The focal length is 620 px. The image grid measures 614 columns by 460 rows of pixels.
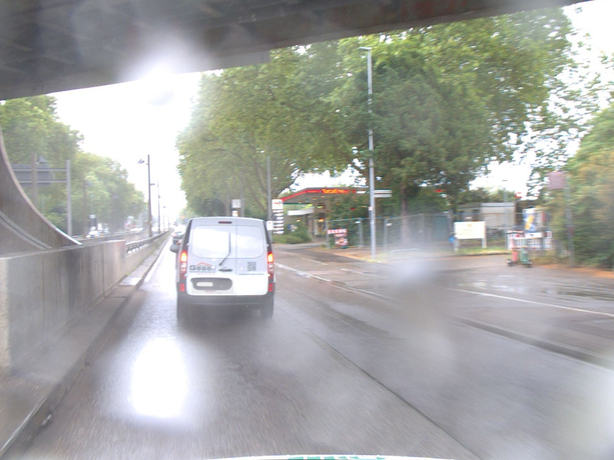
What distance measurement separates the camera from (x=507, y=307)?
12046 mm

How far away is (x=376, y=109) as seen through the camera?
99.9 feet

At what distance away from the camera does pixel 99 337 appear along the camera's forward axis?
27.8 ft

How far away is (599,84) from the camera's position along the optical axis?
135 ft

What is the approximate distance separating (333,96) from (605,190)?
20.3m

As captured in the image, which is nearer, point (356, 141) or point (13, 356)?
point (13, 356)

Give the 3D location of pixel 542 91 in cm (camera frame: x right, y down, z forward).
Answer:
(1394, -780, 3665)

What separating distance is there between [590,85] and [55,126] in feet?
185

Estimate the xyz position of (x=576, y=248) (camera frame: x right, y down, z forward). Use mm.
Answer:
(8783, 583, 20251)

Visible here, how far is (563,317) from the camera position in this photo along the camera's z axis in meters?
10.2

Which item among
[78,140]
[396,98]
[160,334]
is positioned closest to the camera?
[160,334]

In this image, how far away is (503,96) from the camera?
122 ft

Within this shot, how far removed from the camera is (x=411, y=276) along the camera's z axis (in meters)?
20.8

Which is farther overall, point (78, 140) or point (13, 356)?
point (78, 140)

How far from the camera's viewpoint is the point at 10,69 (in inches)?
593

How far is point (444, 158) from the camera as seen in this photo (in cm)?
2939

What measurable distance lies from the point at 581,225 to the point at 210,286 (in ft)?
46.7

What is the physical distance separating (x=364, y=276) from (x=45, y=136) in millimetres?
47237

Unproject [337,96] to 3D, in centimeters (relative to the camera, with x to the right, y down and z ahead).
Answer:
(177, -740, 3598)

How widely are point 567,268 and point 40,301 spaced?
17.0m

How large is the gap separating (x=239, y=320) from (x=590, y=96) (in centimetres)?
3680

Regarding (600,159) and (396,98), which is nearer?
(600,159)

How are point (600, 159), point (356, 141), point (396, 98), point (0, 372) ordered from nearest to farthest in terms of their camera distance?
point (0, 372) < point (600, 159) < point (396, 98) < point (356, 141)
